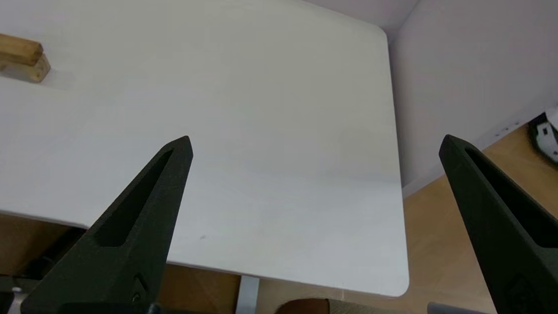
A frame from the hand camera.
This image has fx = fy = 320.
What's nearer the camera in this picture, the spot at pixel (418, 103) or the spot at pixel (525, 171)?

spot at pixel (418, 103)

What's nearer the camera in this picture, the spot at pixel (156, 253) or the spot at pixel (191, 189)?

spot at pixel (156, 253)

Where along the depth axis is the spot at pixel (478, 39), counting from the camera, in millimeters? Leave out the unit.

466

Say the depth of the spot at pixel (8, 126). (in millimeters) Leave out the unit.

406

